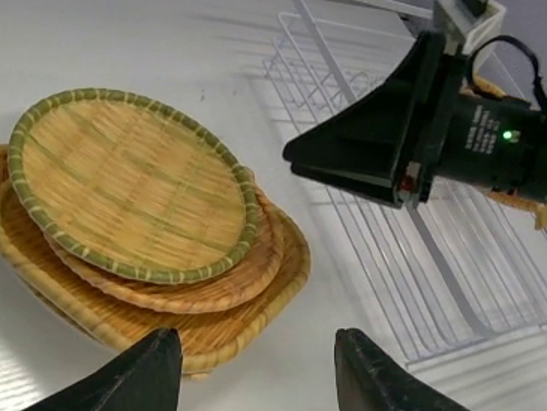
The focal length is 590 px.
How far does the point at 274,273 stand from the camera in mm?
421

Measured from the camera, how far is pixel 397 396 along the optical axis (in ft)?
0.30

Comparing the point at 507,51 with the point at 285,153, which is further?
the point at 507,51

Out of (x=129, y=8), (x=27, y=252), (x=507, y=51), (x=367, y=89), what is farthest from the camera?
(x=507, y=51)

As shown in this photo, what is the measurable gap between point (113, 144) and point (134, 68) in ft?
0.56

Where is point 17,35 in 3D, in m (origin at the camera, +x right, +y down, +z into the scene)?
(-0.226, -0.149, 0.537)

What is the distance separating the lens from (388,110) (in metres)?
0.38

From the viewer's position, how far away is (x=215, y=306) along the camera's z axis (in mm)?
371

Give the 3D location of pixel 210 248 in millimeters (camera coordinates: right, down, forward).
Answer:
(-44, 30, 412)

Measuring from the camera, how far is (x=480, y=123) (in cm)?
36.6

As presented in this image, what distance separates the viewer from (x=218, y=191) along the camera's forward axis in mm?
457

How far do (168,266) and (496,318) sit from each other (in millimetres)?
419

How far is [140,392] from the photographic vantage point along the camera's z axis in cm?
10.6

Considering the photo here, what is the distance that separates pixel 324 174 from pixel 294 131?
26.4 cm

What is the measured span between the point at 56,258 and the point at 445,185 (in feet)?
1.72

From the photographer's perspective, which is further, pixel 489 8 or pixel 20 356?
pixel 489 8

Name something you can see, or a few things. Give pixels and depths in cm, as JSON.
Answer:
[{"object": "rack", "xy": [439, 237], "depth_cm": 67.6}]

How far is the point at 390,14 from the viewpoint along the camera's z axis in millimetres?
963
